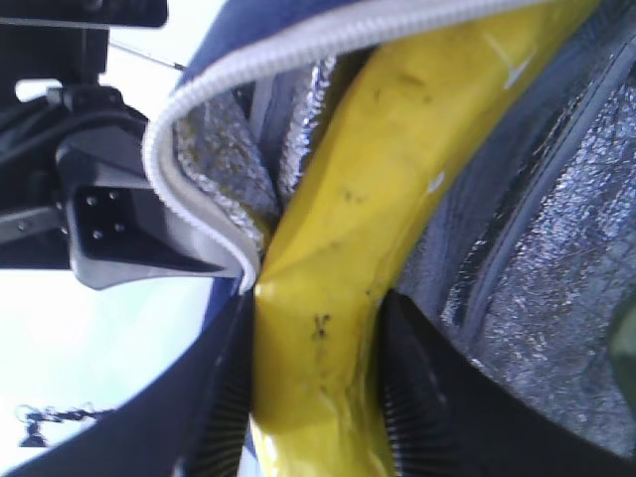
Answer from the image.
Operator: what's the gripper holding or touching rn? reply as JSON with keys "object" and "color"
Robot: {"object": "banana-shaped item", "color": "yellow"}
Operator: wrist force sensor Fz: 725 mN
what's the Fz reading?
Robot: The Fz reading is 725 mN.
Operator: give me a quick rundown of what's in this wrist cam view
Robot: A long, glossy yellow object that looks like a banana sits between dark gripper fingers at the bottom of the view. Around it is dark blue and grey fabric with a pale trim, and there's a bit of something green at the right edge. A black notched part shows on the left against a bright white background.
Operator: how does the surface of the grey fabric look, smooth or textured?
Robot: It looks textured, with a fine speckled, fuzzy grain.
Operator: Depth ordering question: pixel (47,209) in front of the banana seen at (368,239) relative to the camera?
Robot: no
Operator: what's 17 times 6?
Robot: 102
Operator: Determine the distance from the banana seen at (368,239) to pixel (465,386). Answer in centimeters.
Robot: approximately 3.2 centimetres
